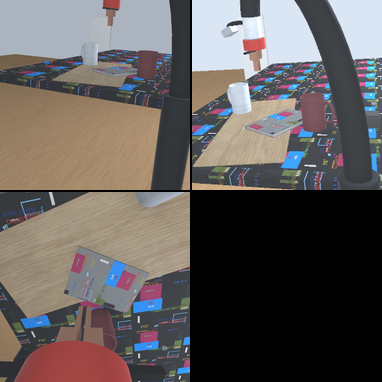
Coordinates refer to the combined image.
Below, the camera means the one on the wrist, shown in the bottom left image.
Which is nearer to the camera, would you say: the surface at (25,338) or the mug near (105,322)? mug near (105,322)
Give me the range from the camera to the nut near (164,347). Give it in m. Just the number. 0.450
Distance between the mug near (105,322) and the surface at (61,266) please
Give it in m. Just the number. 0.194
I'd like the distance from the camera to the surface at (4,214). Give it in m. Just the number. 0.267
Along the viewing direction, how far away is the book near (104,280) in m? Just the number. 0.325
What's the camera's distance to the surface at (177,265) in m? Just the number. 0.325
